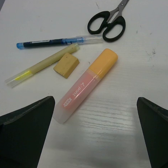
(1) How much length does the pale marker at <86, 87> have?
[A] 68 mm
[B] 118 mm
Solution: B
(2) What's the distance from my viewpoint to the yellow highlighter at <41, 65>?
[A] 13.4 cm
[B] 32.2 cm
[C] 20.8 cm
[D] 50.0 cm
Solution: C
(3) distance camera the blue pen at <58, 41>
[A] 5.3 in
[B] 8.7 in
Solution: B
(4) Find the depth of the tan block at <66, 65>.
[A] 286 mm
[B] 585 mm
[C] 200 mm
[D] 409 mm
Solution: C
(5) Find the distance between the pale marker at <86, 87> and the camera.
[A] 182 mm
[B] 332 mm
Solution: A
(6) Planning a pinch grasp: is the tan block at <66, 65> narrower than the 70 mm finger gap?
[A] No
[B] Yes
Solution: B
